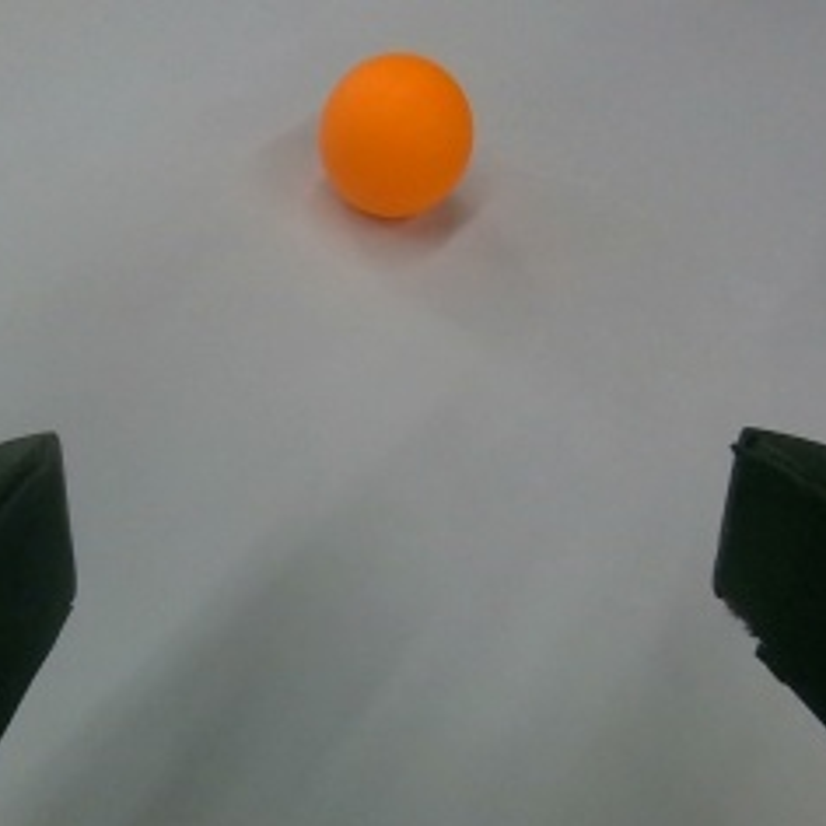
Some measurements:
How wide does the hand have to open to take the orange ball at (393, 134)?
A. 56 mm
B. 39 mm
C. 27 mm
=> B. 39 mm
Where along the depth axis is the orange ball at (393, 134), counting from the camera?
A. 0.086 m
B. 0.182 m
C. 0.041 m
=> B. 0.182 m
